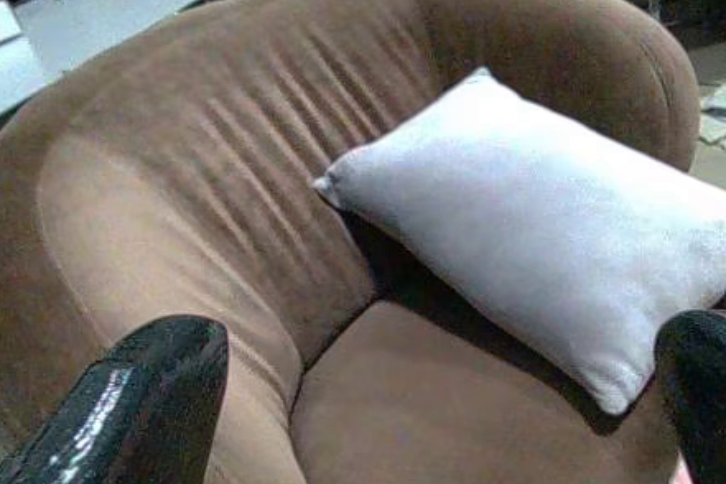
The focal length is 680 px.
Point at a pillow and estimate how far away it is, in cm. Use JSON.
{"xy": [567, 232], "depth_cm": 60.0}
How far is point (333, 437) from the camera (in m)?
0.672
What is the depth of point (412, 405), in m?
0.664
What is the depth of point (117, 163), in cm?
63.1
